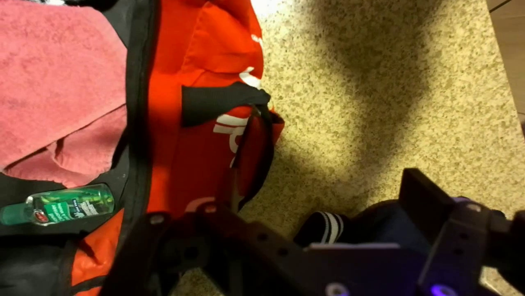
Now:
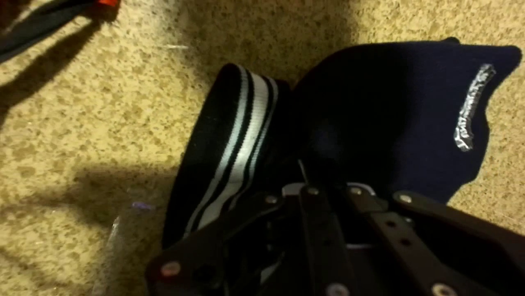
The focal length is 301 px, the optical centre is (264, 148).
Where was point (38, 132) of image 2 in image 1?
hidden
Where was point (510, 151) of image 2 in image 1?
hidden
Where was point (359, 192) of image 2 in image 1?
on the gripper
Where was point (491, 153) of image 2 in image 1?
hidden
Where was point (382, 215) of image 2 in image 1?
on the gripper
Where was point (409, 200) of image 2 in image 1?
on the gripper
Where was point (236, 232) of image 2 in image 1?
on the gripper
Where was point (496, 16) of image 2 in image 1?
[489, 172]
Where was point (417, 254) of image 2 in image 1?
on the gripper
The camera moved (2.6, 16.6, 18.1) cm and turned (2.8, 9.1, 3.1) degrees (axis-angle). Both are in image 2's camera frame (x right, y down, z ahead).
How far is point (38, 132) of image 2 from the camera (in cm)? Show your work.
Same point in image 1: hidden, so can't triangulate
Depth by eye ≈ 20.6 cm
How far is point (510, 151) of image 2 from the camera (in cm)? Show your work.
Same point in image 1: hidden, so can't triangulate
Depth by eye ≈ 34.4 cm
